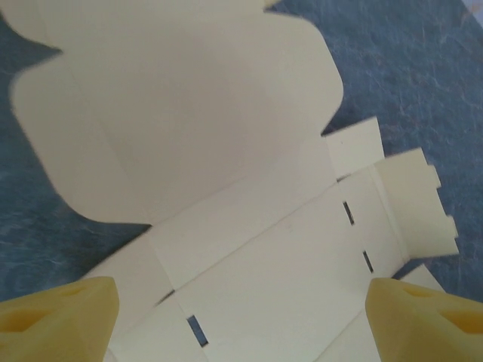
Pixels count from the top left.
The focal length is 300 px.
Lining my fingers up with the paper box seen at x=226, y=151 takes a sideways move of 10 mm to the left.
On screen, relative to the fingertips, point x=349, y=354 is lower.
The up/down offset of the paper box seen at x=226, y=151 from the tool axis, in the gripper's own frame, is 6 mm up.
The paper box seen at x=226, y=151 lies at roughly 192 mm from the camera.
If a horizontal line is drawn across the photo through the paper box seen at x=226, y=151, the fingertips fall below it.
